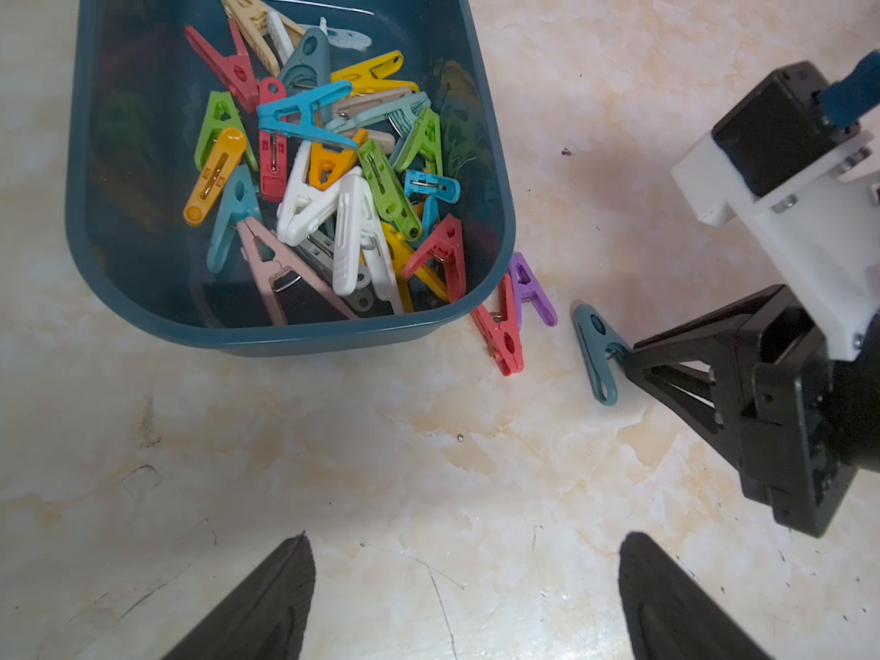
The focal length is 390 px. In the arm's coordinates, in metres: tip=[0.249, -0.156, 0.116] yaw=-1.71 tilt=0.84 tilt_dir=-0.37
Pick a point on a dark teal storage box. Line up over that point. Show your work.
Dark teal storage box: pixel (75, 182)
Spot straight below the gripper: (404, 529)
Gap right in the image: about -0.123 m
Gap up in the image: about 0.107 m
Image right, in the arm's axes = (cos(yaw), sin(yaw)) = (cos(-1.71), sin(-1.71)) = (-0.139, -0.990)
Image up, in the arm's axes = (-sin(yaw), cos(yaw)) = (0.990, -0.139)
Move = gap right * image right + gap up * image up = -0.123 * (-0.139, -0.990) + 0.107 * (0.990, -0.139) = (0.123, 0.107) m
New position = tip + move = (0.249, -0.156) + (0.123, 0.107) = (0.372, -0.049) m
Distance to move = sqrt(0.123^2 + 0.107^2) = 0.163 m
Lined up before the move (within 0.02 m)? 0.163 >= 0.02, so no
